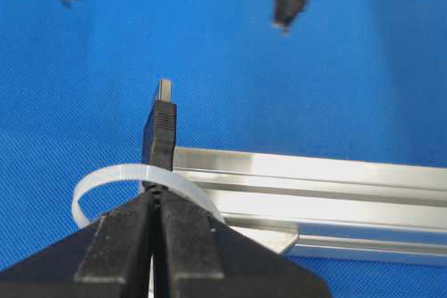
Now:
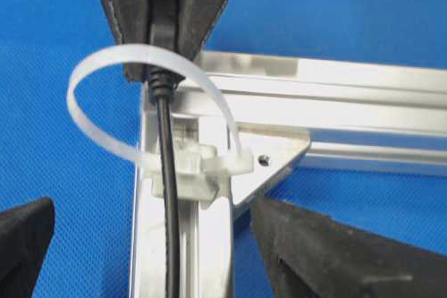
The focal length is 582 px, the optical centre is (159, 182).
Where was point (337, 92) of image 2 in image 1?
[322, 188]
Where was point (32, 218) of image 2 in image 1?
on the gripper
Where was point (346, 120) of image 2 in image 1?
[331, 215]
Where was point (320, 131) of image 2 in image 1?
[307, 226]
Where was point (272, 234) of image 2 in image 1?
on the gripper
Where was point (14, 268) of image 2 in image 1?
on the gripper
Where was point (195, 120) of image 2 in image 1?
hidden
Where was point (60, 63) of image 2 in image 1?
[64, 154]
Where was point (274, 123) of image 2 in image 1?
[263, 218]
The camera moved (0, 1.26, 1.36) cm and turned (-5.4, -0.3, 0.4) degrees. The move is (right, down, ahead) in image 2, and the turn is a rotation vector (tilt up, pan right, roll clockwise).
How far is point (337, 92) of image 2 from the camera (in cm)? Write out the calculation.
In image 1: (322, 188)
Lens distortion: small
Corrected for the turn = (322, 188) rotated by (5.4, 0.3, -0.4) degrees = (326, 132)
Disparity in y = 132 - 92 = 40 px
Pixels from centre = 132 - 182 = -50 px
Depth = (focal length * move down - pixels from centre * move ahead) / disparity = (582 * 1.26 - (-50) * 1.36) / 40 = (733.32 - (-68)) / 40 = 801.32 / 40 = 20.0 cm
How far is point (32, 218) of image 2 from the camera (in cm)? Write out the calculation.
In image 1: it moves with the camera, so can't triangulate
Estimated depth ~ 13.5 cm
